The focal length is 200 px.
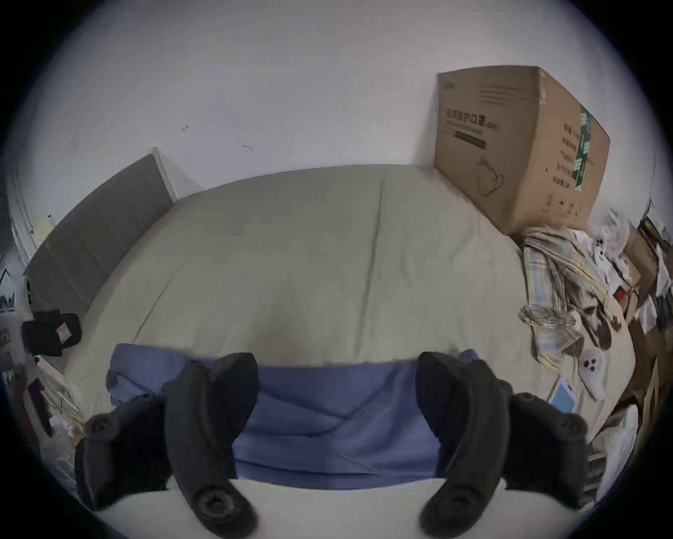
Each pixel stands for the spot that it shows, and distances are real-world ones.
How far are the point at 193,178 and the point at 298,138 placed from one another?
65.3 cm

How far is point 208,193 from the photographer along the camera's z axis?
0.862 m

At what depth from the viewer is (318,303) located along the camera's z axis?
32.7cm

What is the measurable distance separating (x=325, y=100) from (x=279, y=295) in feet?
2.768

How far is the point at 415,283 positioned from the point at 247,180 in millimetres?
927

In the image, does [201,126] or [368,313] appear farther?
[201,126]

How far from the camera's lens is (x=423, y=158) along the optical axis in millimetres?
837

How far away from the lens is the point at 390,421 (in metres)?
0.184

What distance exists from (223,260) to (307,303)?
0.260m

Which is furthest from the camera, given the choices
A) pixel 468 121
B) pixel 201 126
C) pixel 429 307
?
pixel 201 126

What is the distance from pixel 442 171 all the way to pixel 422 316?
0.795 metres

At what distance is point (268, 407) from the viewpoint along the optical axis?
0.203 m

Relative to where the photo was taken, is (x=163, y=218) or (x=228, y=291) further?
(x=163, y=218)

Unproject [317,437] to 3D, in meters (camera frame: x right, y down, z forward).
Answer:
(-0.022, 0.191, 0.174)

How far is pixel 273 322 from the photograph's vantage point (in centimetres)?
30.7

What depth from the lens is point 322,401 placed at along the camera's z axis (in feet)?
0.689

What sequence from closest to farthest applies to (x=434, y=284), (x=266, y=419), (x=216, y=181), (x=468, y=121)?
(x=266, y=419)
(x=434, y=284)
(x=468, y=121)
(x=216, y=181)

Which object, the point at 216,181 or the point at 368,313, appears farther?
the point at 216,181

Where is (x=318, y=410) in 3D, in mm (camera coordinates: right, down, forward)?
(-21, 169, 201)

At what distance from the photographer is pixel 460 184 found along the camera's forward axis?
0.638 metres

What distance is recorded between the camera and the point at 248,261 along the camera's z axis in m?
0.420

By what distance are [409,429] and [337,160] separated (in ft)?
3.269

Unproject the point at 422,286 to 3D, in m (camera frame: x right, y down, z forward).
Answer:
(0.154, 0.029, 0.335)
